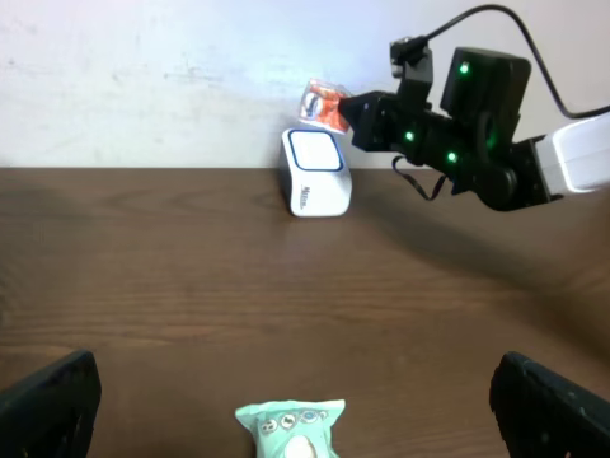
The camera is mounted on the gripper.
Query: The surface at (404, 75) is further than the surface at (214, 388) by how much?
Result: roughly 0.116 m
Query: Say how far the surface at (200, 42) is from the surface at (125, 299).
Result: roughly 0.366 m
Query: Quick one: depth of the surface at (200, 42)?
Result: roughly 0.567 m
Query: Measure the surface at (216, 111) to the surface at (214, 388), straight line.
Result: roughly 0.423 m
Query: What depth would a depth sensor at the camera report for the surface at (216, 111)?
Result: roughly 0.626 m
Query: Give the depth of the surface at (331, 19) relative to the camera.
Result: roughly 0.596 m
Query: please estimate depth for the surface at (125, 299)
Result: roughly 0.414 m
